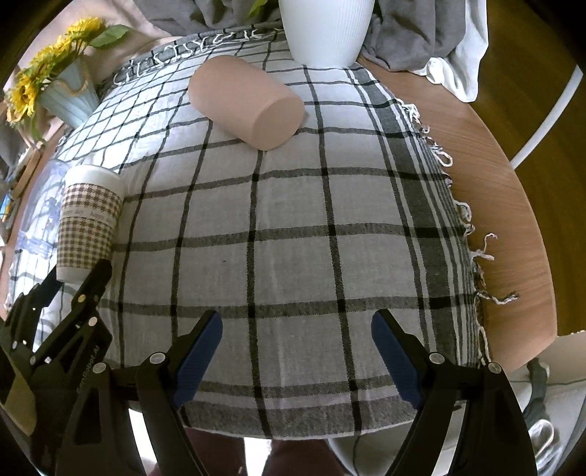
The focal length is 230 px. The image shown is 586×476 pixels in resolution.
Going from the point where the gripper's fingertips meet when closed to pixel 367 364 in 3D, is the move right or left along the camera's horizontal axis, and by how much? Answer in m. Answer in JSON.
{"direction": "right", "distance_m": 0.044}

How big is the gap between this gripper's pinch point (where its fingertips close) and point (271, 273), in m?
0.03

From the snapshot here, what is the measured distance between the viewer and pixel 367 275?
146mm

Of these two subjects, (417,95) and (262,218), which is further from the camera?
(417,95)

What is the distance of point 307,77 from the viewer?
0.24 m

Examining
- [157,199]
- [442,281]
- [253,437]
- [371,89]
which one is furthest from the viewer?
[371,89]

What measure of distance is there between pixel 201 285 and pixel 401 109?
0.872ft

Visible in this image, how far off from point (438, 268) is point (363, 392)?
0.341 ft

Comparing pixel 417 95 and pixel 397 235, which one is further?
pixel 417 95

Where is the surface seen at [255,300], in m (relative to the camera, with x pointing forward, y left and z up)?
(0.142, 0.026, -0.032)

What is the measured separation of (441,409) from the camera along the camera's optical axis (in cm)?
4.4

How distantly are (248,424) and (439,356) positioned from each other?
4.80 inches

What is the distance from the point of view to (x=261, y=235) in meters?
0.16

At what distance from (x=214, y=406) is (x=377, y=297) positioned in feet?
0.43

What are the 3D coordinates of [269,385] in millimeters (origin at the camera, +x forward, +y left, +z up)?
(123, 17, -84)

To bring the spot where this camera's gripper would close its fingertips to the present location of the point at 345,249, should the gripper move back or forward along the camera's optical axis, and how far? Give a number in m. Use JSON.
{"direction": "forward", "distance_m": 0.024}

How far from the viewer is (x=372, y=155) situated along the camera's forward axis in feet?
0.60

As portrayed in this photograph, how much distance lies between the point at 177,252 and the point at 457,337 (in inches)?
8.70

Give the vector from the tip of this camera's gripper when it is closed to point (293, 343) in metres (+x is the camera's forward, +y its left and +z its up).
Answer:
(0.003, 0.002, -0.021)

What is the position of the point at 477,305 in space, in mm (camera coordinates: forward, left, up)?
(135, -146, -44)

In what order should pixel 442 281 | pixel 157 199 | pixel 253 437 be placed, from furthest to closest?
pixel 157 199, pixel 442 281, pixel 253 437

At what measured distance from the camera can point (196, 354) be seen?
0.252 feet

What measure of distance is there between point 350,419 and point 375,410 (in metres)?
0.02

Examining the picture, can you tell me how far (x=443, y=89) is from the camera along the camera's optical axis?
0.847ft

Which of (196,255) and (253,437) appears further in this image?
(196,255)

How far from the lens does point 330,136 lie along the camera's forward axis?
19.2cm

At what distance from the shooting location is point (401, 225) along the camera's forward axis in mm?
158
